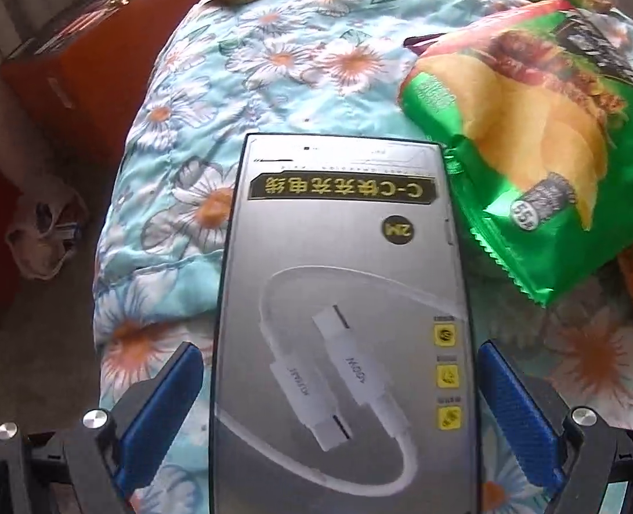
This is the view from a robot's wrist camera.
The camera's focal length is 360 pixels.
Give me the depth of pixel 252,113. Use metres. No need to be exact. 0.19m
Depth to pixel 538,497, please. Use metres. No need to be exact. 0.09m
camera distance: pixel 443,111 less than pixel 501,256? no
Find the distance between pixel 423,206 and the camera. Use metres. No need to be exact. 0.12m
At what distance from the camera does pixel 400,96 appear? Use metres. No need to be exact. 0.17m
